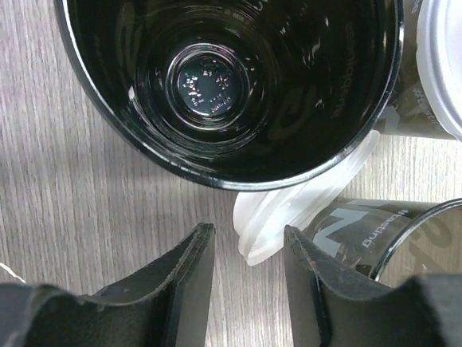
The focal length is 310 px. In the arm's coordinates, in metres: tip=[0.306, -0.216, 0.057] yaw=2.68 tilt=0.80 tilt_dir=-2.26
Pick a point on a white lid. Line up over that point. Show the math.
White lid: pixel (263, 214)
Going straight down, the gripper lands at: (238, 220)
Gap right in the picture ≈ 0.014 m
Gap up in the picture ≈ 0.003 m
Picture right, in the arm's axes = (cos(yaw), sin(yaw)) = (cos(2.68), sin(2.68)) = (-0.895, 0.445)
Picture up, in the arm's axes = (-sin(yaw), cos(yaw)) = (-0.445, -0.895)
Move = gap right × picture right + gap up × picture up = 0.014 × (-0.895, 0.445) + 0.003 × (-0.445, -0.895) = (-0.014, 0.004) m
Goal = tip + move = (0.306, -0.216) + (-0.014, 0.004) = (0.292, -0.212) m
Distance to move = √((-0.014)² + 0.004²) = 0.015 m
Lined up before the move (within 0.02 m)? 0.015 < 0.02, so yes
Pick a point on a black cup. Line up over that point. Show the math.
Black cup: pixel (244, 95)
Going straight down, the gripper lands at: (238, 220)
Gap right in the picture ≈ 0.004 m
Gap up in the picture ≈ 0.069 m
Picture right, in the arm's axes = (cos(yaw), sin(yaw)) = (cos(2.68), sin(2.68)) = (-0.895, 0.445)
Picture up, in the arm's axes = (-sin(yaw), cos(yaw)) = (-0.445, -0.895)
Move = gap right × picture right + gap up × picture up = 0.004 × (-0.895, 0.445) + 0.069 × (-0.445, -0.895) = (-0.034, -0.060) m
Goal = tip + move = (0.306, -0.216) + (-0.034, -0.060) = (0.272, -0.276) m
Distance to move = √((-0.034)² + (-0.060)²) = 0.069 m
Lined up before the move (within 0.02 m)? 0.069 ≥ 0.02, so no
